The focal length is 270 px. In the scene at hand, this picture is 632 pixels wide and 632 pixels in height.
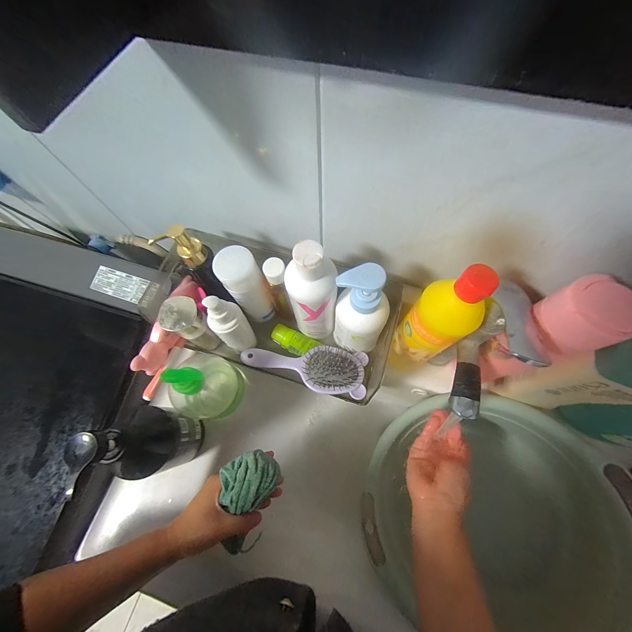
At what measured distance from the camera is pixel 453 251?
32.0 centimetres

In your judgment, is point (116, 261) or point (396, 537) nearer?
point (396, 537)

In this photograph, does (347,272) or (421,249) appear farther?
(421,249)

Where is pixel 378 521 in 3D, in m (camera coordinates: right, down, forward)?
(0.088, 0.288, 0.383)

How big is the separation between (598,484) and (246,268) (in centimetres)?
49.3

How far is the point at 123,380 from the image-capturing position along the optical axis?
38.0 cm

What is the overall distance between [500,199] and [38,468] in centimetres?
60.6

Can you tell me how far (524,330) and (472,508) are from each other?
14.34 inches

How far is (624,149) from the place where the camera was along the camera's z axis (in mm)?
181

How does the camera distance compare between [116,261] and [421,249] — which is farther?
[116,261]

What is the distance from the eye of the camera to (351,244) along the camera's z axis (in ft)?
1.187

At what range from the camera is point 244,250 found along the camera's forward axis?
32.2 cm

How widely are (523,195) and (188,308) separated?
36.5 centimetres

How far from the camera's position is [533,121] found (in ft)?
0.608

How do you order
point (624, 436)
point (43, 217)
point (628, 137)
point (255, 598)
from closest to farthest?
point (628, 137) → point (255, 598) → point (624, 436) → point (43, 217)

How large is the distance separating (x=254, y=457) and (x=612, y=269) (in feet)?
1.398

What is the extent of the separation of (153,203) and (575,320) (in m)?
0.637

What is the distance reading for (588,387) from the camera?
0.273m

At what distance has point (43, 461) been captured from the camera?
13.77 inches

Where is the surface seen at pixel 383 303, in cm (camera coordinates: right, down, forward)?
(8.0, -1.5, 32.5)

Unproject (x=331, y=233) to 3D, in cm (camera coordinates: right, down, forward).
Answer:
(2.0, -10.7, 35.3)

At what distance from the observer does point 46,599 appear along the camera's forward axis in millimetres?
254

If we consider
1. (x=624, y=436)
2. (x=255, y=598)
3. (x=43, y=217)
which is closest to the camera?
(x=255, y=598)
